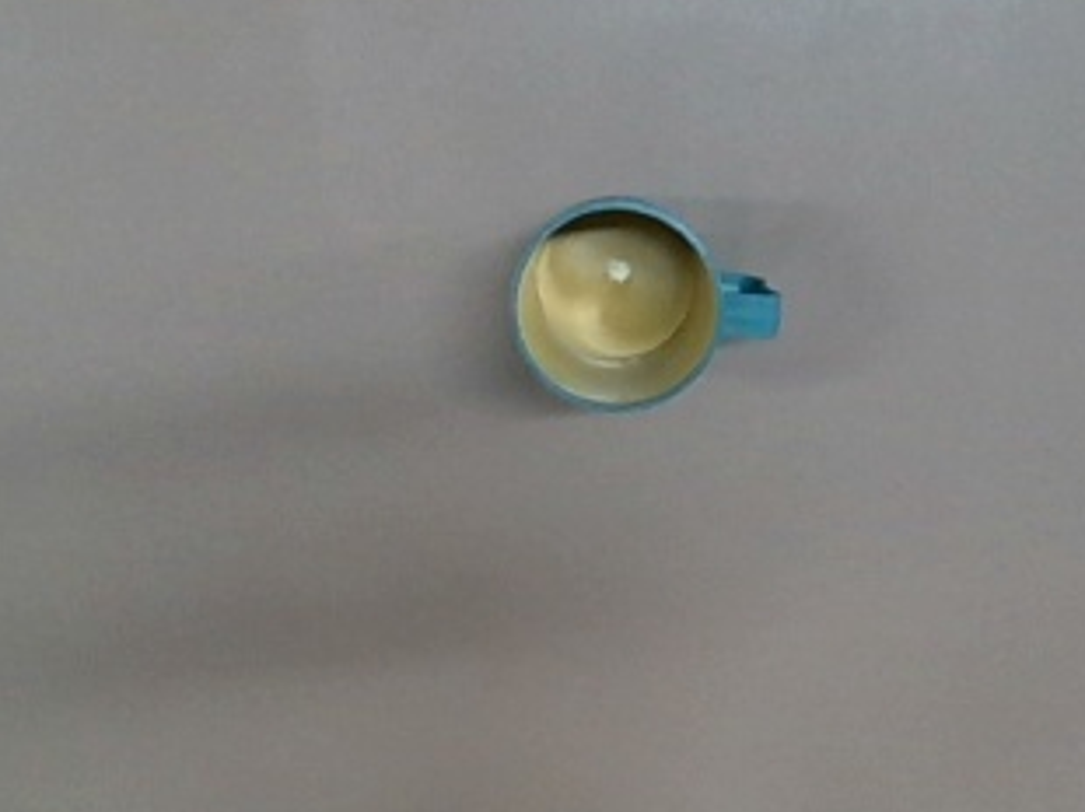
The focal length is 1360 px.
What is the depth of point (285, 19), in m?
0.58
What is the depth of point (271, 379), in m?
0.62
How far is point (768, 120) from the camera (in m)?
0.59
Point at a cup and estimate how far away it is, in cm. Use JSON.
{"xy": [621, 302], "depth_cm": 60.5}
